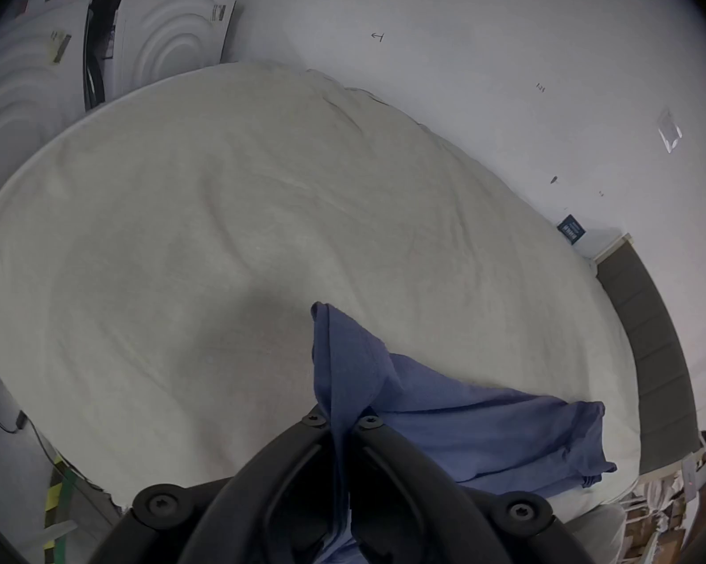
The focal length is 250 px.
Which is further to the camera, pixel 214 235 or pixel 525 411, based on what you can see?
pixel 525 411

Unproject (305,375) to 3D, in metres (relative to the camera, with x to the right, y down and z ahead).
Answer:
(-0.039, 0.077, 0.198)

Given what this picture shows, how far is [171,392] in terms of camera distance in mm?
147

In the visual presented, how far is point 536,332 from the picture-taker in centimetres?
37.9

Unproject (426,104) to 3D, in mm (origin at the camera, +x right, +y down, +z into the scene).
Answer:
(300, -724, 839)

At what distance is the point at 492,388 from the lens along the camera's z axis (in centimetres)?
26.5

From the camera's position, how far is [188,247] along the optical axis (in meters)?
0.212

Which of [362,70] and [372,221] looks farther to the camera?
[362,70]

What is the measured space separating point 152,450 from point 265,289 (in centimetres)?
17.2

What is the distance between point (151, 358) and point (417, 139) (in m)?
0.821

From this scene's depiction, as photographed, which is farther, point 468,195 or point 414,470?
point 468,195

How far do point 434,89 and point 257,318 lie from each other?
106.6cm

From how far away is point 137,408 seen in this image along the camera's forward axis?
0.129m

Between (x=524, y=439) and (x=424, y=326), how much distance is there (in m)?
0.217

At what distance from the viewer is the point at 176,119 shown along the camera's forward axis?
1.029 feet

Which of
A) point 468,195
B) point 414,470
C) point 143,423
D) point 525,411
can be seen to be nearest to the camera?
point 414,470

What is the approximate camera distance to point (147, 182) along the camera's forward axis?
227mm

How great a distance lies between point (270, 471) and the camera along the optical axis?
0.179ft

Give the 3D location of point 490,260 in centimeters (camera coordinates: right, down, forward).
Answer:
(25.9, -4.2, 43.0)

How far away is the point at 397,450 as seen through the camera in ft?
0.221

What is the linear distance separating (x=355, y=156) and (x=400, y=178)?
0.093 meters

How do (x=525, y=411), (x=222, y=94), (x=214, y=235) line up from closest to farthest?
1. (x=214, y=235)
2. (x=525, y=411)
3. (x=222, y=94)

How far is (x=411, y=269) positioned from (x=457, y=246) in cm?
13.8
